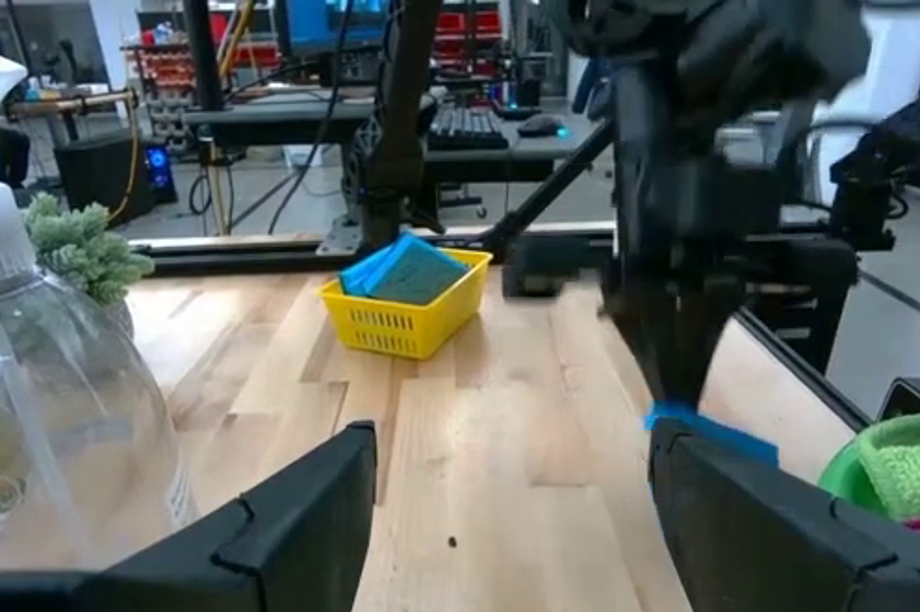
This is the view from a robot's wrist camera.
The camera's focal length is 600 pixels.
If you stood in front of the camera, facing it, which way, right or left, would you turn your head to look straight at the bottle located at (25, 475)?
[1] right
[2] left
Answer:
1
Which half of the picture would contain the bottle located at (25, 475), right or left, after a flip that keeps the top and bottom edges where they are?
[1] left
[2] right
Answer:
2
